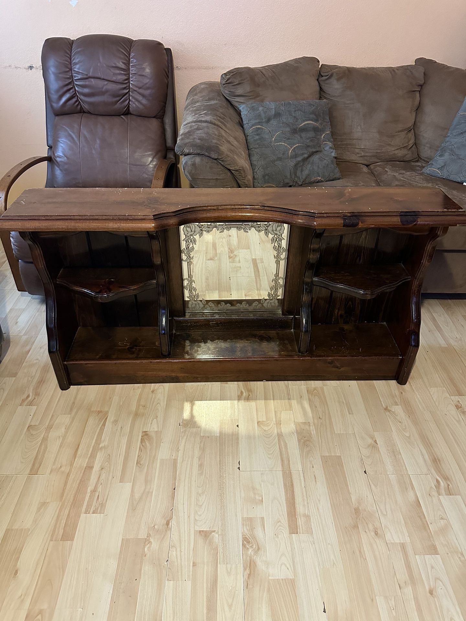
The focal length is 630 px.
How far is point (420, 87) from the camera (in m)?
3.043
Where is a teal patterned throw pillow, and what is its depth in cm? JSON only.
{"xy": [289, 143], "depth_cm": 283.8}
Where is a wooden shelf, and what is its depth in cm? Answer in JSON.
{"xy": [232, 346], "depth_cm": 246.7}
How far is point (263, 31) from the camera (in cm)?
306.6
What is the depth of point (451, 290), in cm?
282.5
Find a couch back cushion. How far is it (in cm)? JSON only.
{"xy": [372, 110], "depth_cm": 301.0}
